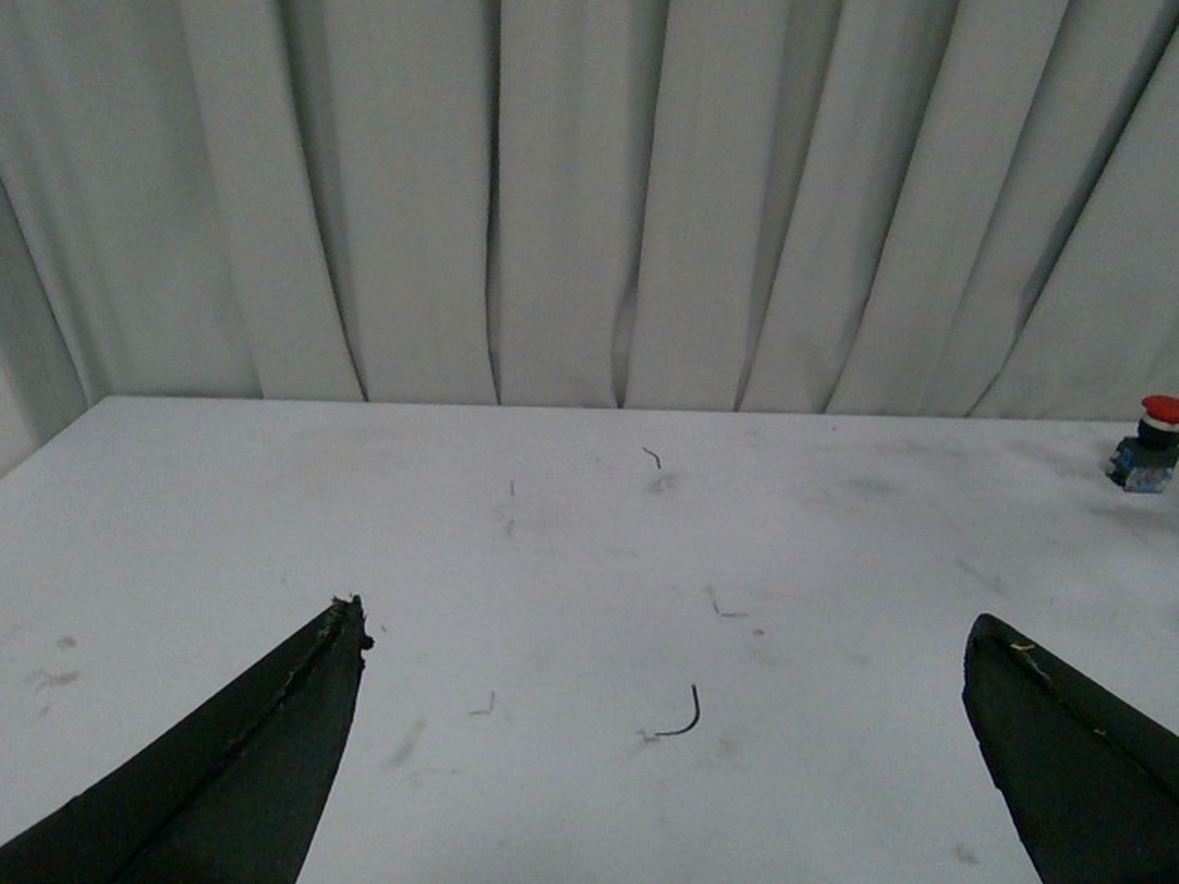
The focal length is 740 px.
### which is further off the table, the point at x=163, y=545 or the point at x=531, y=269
The point at x=531, y=269

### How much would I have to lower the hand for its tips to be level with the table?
257 millimetres

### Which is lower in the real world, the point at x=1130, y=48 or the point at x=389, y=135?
The point at x=389, y=135

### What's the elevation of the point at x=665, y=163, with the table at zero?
232 millimetres

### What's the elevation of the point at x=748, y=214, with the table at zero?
197 millimetres

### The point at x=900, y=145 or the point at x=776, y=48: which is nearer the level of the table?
The point at x=900, y=145

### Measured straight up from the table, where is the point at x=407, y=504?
0 millimetres

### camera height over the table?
327 millimetres

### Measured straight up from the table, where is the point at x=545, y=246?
164 millimetres

